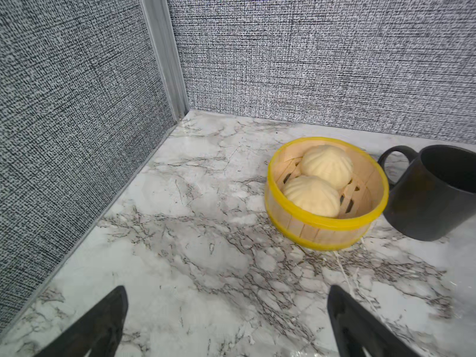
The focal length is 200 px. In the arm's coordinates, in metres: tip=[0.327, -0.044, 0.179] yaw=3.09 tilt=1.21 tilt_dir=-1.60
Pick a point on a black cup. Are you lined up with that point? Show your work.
Black cup: at (429, 213)
Going straight down, the gripper lands at: (232, 342)
Gap right in the picture ≈ 0.248 m
Gap up in the picture ≈ 0.113 m
Picture right, in the arm's axes = (cos(yaw), sin(yaw)) = (cos(3.09), sin(3.09)) = (-0.999, 0.052)
Picture up, in the arm's axes = (-sin(yaw), cos(yaw)) = (-0.052, -0.999)
Move = gap right * picture right + gap up * picture up = 0.248 * (-0.999, 0.052) + 0.113 * (-0.052, -0.999) = (-0.254, -0.100) m
Target = tip + move = (0.327, -0.044) + (-0.254, -0.100) = (0.073, -0.144) m
Length of the move = sqrt((-0.254)^2 + (-0.100)^2) = 0.273 m
Lined up (within 0.02 m)? 0.273 >= 0.02, so no
